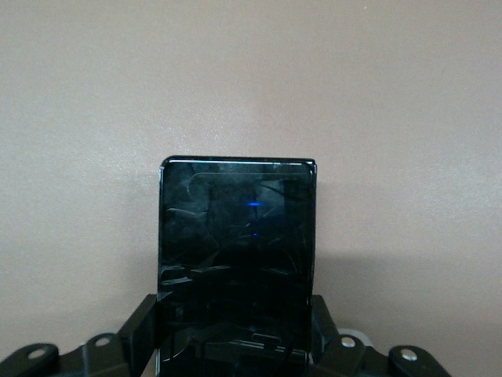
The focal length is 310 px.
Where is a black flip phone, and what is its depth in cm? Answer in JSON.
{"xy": [238, 216], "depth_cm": 13.4}
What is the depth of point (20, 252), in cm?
16.3
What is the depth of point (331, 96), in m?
0.183
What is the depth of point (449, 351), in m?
0.175
